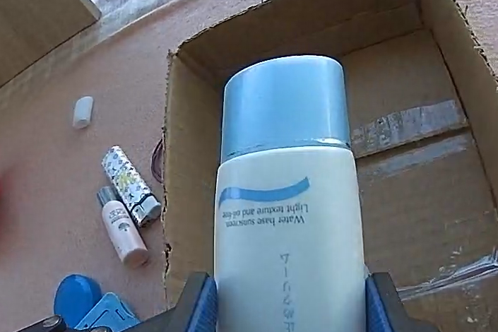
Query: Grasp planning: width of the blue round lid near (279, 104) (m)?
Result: 0.034 metres.
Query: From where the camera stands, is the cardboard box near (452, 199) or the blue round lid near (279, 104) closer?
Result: The blue round lid.
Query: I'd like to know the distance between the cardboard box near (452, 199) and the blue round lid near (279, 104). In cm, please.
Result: 14.4 centimetres.
